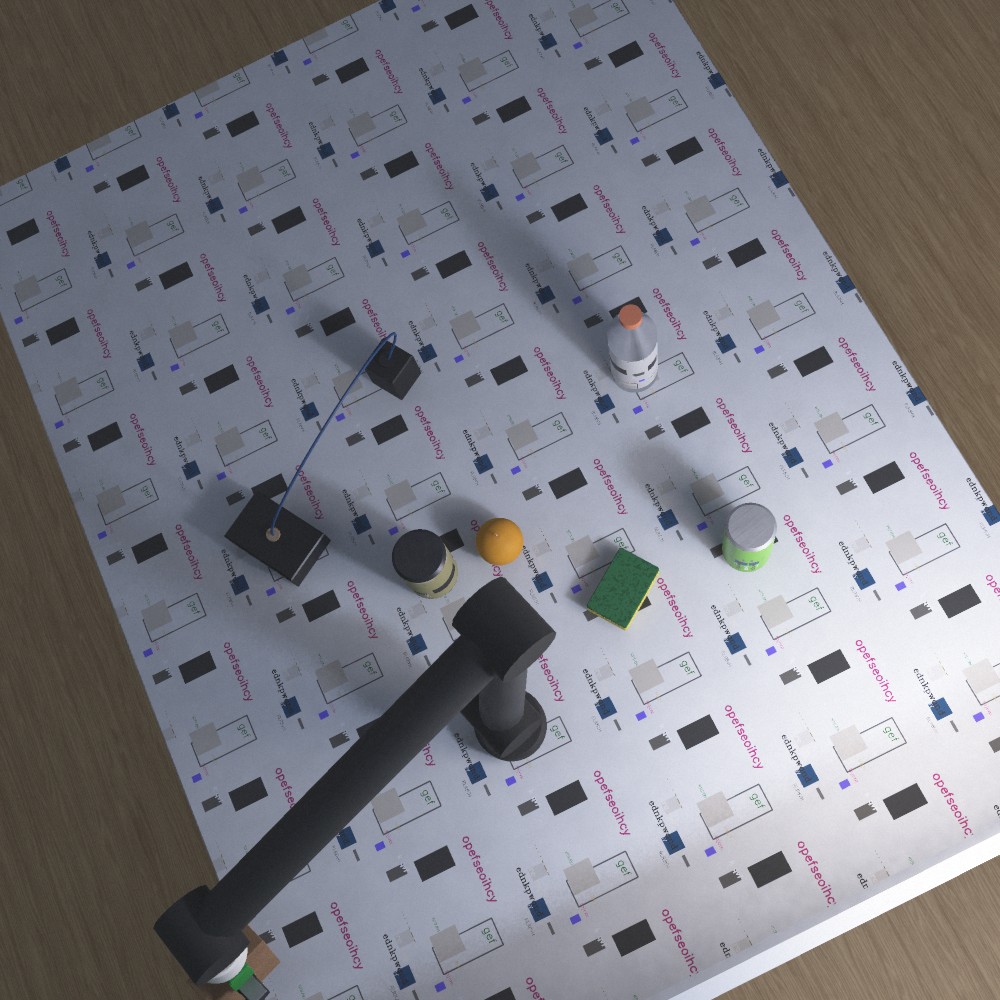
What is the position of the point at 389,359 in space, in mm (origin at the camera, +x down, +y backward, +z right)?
(-201, -1888, -158)

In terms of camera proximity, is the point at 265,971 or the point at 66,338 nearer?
the point at 265,971

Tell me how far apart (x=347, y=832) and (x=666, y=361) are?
2.619 feet

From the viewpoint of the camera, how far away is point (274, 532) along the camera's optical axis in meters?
1.867

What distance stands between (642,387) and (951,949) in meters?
1.242

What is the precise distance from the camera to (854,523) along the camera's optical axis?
181.3 cm

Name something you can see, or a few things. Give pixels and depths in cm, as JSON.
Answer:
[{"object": "sponge", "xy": [623, 589], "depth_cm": 180.1}]

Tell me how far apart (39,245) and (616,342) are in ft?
3.173

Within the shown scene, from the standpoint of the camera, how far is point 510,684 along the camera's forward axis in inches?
56.99

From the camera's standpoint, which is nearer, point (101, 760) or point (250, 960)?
point (250, 960)

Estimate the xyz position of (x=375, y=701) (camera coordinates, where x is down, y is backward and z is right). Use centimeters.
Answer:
(27.8, -182.7, -17.2)

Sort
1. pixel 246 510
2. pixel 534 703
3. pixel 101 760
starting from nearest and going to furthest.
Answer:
pixel 534 703, pixel 246 510, pixel 101 760

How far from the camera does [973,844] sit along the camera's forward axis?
4.982ft

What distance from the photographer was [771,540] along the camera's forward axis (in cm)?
169.9

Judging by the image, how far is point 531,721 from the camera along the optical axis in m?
1.647

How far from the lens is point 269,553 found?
6.118 ft

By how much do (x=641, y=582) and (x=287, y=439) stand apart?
0.567 meters

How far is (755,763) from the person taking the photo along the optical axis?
174.0 cm
